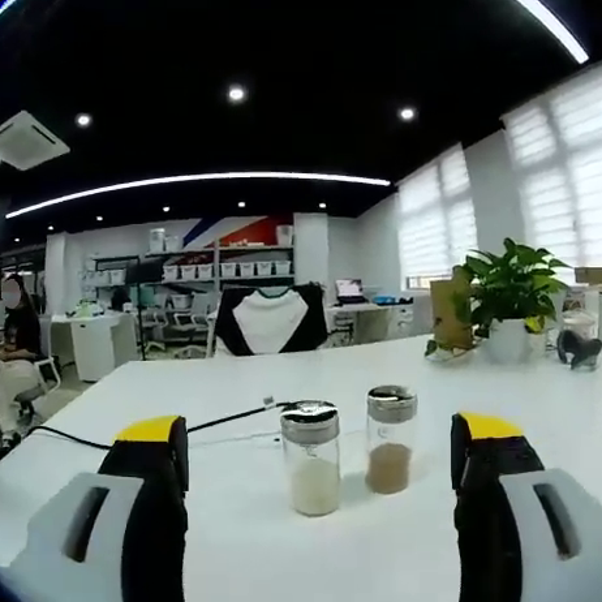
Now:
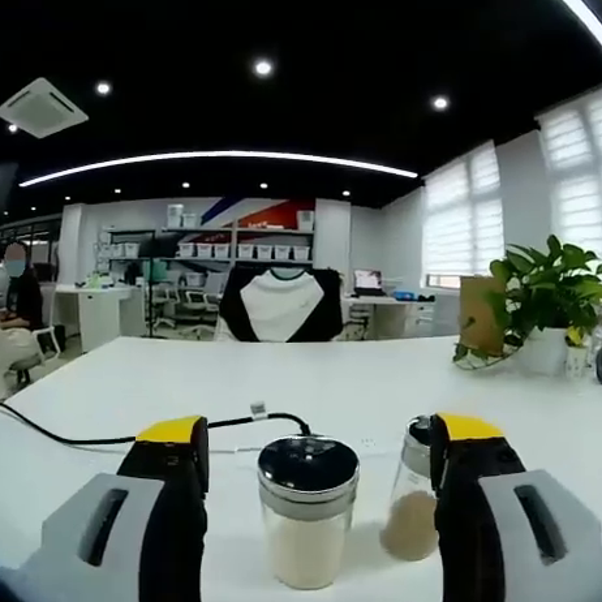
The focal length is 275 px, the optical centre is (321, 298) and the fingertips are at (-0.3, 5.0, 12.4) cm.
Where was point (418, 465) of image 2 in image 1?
[377, 415]
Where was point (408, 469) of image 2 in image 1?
[375, 422]
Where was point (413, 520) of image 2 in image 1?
[388, 466]
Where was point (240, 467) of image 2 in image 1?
[258, 447]
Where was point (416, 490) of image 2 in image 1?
[385, 443]
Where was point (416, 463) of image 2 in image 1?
[376, 413]
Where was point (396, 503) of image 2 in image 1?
[372, 453]
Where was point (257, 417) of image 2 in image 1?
[269, 406]
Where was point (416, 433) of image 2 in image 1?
[375, 394]
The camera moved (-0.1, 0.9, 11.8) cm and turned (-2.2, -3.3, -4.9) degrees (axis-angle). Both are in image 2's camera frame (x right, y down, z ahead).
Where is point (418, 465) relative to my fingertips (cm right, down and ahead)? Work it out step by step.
In image 1: (377, 415)
Lens distortion: too large to triangulate
Estimated depth ≈ 13.6 cm
Right of the camera ≈ 5.9 cm
Down from the camera ≈ 10.1 cm
Offset = (right, down, depth) − fingertips = (5.9, 10.1, 13.6) − (-0.3, 5.0, 12.4) = (6.2, 5.1, 1.2) cm
Between the fingers? no
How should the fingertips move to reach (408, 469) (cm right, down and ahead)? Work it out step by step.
In image 1: (375, 422)
Lens distortion: too large to triangulate
Estimated depth ≈ 14.3 cm
Right of the camera ≈ 5.5 cm
Down from the camera ≈ 10.8 cm
Offset = (right, down, depth) − fingertips = (5.5, 10.8, 14.3) − (-0.3, 5.0, 12.4) = (5.8, 5.8, 1.9) cm
Between the fingers? no
